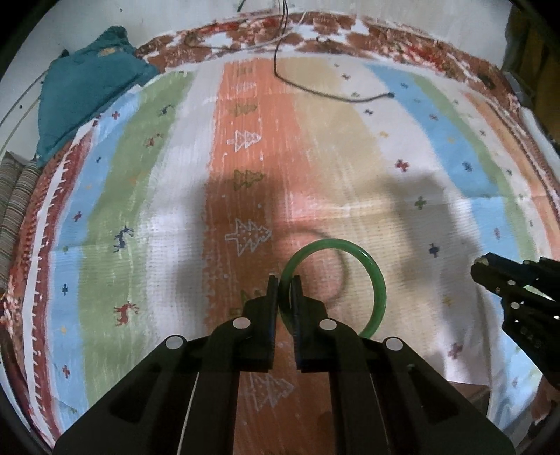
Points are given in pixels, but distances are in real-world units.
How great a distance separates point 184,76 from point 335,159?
381mm

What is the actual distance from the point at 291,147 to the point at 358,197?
99mm

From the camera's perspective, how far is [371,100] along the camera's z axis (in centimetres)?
29.2

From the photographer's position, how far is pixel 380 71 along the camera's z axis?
35.3 cm

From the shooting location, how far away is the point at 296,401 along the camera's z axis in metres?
0.133

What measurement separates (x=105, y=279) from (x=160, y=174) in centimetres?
14.1

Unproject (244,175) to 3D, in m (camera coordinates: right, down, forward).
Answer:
(-0.042, -0.059, 0.223)

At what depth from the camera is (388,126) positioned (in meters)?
0.265

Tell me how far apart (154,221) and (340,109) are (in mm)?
292

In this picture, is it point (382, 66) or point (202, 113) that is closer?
point (202, 113)

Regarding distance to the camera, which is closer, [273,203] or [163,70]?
[273,203]

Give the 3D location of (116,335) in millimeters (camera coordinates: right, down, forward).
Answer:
(-172, 107, 150)

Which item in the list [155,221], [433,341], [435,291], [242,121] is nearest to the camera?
[433,341]

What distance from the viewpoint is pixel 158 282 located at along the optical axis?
175 millimetres

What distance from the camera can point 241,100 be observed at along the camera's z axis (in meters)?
0.284

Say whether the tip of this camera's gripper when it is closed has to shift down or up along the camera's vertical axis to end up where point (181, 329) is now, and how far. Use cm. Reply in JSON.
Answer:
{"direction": "down", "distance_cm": 5.0}

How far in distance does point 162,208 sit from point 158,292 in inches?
3.51

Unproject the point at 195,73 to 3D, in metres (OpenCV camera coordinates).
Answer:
(-0.188, -0.334, 0.338)

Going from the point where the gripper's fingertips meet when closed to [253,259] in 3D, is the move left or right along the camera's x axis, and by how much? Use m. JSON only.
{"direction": "left", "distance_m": 0.026}

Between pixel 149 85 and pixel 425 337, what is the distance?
24.72 inches

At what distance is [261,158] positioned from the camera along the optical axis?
0.769ft

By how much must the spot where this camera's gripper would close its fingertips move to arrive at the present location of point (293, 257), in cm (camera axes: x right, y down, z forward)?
(0.6, -1.9, -0.1)

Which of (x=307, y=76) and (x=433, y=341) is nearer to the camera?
(x=433, y=341)

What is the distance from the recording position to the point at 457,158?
0.243 metres

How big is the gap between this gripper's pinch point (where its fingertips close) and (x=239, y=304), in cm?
5.9

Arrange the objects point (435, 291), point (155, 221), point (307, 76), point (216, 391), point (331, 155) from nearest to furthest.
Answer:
point (216, 391), point (435, 291), point (155, 221), point (331, 155), point (307, 76)

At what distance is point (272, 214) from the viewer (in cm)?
20.5
